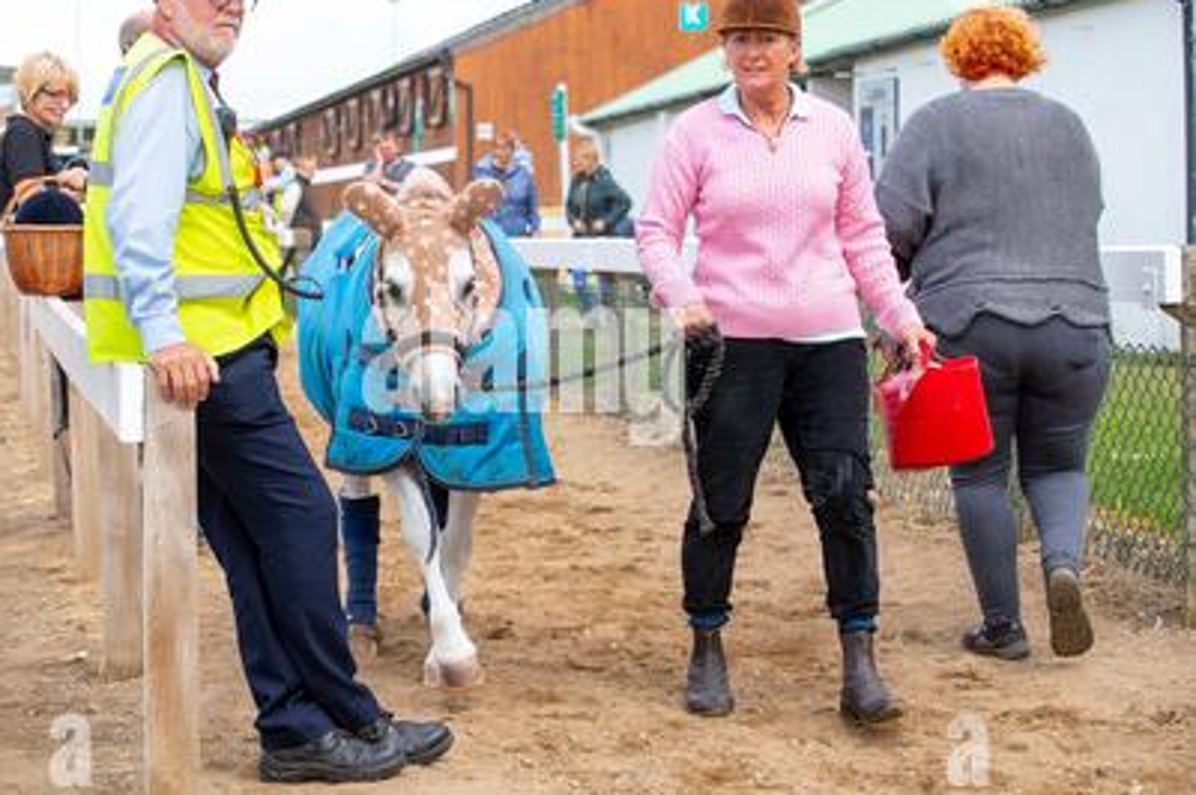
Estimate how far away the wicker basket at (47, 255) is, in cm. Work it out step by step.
Edges: (4, 257), (83, 257)
True span ≈ 25.8 cm
Apparent span = 83 − 4 = 79 px
Focal length ≈ 2070 px
Depth = focal length × true span ÷ apparent span = 2070 × 25.8 ÷ 79 = 676.0 cm
